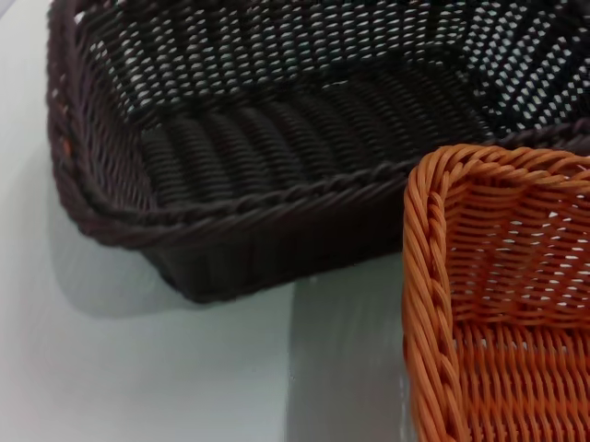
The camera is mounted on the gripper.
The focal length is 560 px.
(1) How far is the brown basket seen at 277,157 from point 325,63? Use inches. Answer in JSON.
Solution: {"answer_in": 3.9}
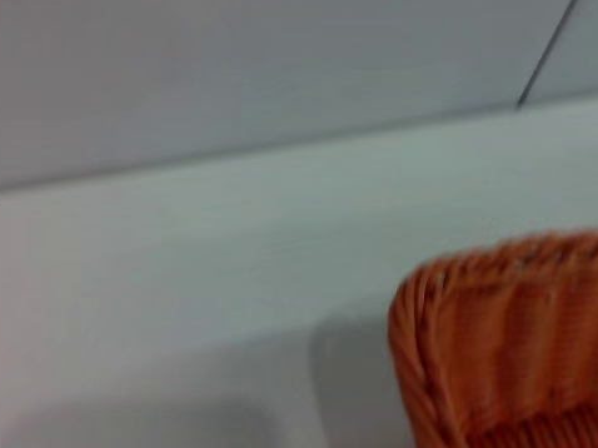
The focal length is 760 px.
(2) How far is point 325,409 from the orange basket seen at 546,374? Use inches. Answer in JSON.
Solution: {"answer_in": 3.8}
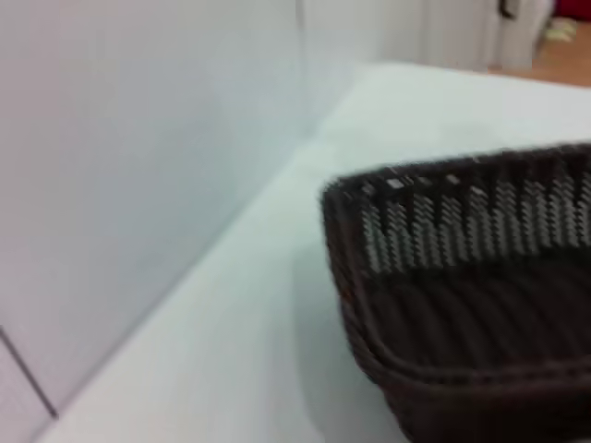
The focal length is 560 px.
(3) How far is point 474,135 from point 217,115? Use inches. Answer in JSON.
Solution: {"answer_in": 14.0}
